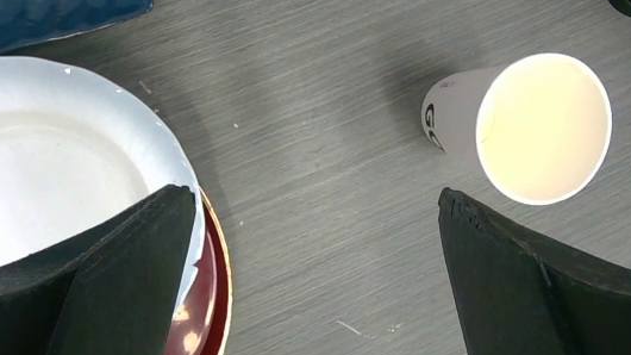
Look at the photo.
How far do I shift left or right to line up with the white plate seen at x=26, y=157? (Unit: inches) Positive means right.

-7.5

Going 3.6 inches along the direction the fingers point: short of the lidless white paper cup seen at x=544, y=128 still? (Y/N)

Y

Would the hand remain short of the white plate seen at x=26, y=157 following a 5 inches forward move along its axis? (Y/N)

N

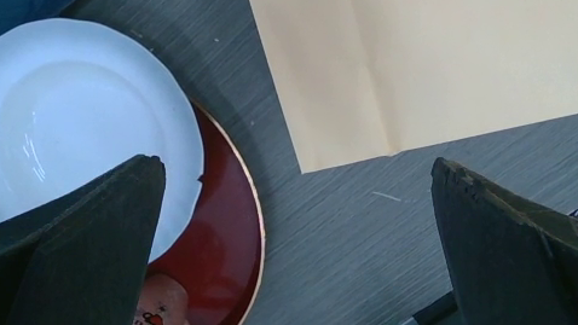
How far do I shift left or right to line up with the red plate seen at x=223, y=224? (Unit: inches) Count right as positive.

-2.6

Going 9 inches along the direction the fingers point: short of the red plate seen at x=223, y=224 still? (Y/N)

N

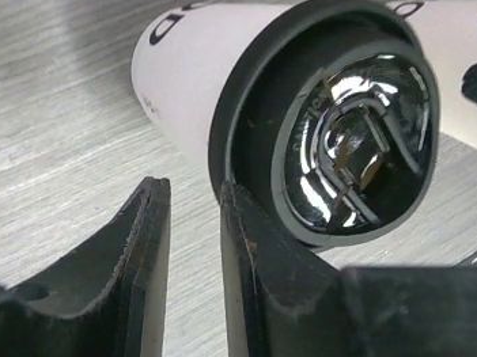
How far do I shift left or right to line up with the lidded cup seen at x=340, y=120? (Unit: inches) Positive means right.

+1.8

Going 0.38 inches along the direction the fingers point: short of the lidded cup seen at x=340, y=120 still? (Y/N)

Y

